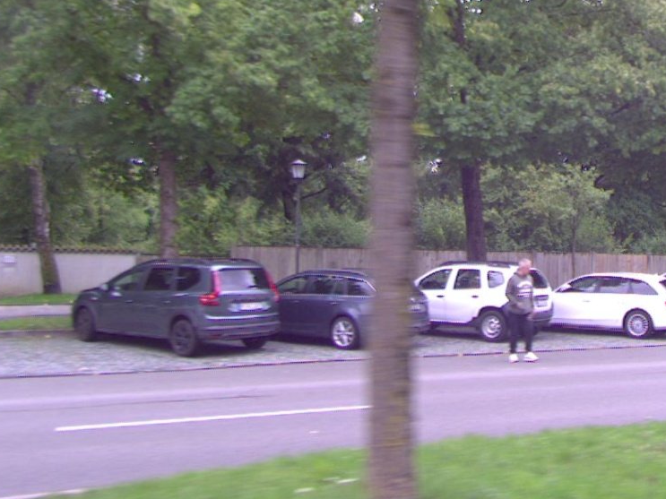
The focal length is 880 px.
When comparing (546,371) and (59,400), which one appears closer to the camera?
(59,400)

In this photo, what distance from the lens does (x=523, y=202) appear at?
37727 millimetres

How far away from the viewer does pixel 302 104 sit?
21048mm

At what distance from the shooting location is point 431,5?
397 cm

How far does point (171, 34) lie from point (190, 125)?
2269 mm

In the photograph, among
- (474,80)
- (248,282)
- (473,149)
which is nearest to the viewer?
(248,282)

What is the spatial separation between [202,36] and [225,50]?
111 cm

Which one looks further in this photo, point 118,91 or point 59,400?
point 118,91

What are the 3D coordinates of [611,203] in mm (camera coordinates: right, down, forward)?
(14440, -2348, 44332)

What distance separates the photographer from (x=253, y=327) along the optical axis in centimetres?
1685

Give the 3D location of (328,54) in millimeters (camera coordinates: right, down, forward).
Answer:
(-33, -4597, 22293)

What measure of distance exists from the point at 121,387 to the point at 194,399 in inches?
69.1

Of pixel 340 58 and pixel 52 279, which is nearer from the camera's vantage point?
pixel 340 58

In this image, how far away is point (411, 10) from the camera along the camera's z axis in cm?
397

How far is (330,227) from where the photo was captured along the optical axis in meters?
34.7

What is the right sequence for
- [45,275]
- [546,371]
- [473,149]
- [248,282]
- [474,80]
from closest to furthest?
[546,371], [248,282], [474,80], [473,149], [45,275]

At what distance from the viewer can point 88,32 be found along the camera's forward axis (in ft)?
72.7

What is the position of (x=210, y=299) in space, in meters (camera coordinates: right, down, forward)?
(-2.02, 0.84, 16.27)

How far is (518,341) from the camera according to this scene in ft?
49.5

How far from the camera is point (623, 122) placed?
19372 mm

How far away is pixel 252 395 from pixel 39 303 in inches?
597

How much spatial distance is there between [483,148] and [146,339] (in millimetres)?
7578

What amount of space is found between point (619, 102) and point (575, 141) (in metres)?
1.48
